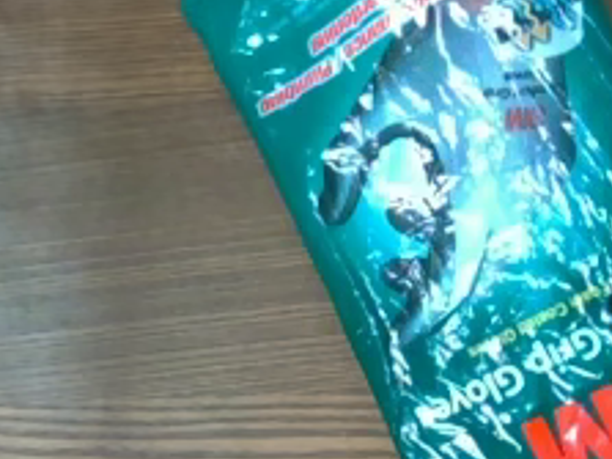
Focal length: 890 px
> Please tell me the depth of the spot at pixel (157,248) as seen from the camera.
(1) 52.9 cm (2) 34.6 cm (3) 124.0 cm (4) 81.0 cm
(2)
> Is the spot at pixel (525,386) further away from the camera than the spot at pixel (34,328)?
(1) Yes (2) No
(2)
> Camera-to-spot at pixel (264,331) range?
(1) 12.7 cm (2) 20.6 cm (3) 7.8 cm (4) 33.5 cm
(4)
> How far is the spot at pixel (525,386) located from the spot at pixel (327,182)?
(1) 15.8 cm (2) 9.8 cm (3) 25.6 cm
(2)
